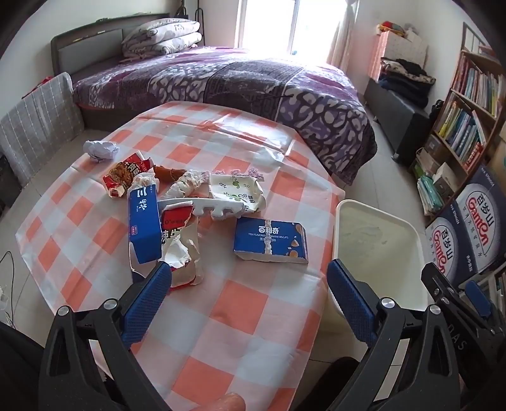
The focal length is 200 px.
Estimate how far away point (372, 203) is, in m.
0.728
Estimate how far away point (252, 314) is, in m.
0.209
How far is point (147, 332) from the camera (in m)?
0.176
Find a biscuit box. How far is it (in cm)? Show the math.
Position in the image: (272, 240)
Edge pixels: (234, 237), (306, 242)
Apparent span = sqrt((306 - 234)^2 + (242 - 237)^2) = 72 px
True span: about 9.9 cm
Depth = focal length * true span / apparent span = 200 * 9.9 / 72 = 27.5 cm
